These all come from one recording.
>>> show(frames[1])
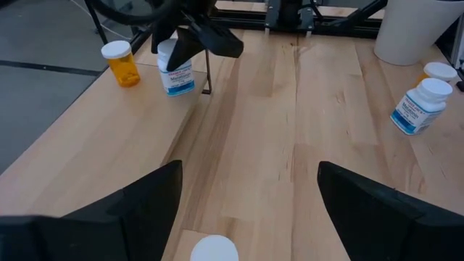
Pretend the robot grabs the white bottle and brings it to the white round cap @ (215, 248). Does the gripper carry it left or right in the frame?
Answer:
Left
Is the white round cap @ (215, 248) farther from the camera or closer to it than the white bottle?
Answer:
Closer
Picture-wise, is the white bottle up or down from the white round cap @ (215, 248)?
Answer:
Up
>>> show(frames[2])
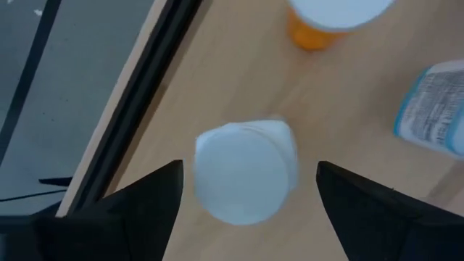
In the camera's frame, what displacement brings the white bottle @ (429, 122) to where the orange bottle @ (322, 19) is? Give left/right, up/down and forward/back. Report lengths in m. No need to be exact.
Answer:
Left: 0.07m, up: 0.04m, back: 0.03m
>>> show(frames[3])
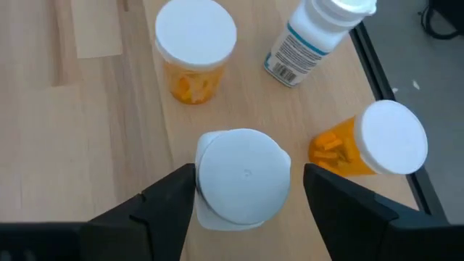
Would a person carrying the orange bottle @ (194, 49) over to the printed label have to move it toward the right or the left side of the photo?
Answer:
Right
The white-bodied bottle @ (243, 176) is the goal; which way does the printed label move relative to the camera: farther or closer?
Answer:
Closer
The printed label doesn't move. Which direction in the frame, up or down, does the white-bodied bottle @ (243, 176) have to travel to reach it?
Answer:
Up
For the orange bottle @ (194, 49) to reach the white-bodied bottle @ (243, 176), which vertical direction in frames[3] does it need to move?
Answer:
Down
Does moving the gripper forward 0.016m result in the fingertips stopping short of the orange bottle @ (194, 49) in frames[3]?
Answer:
Yep
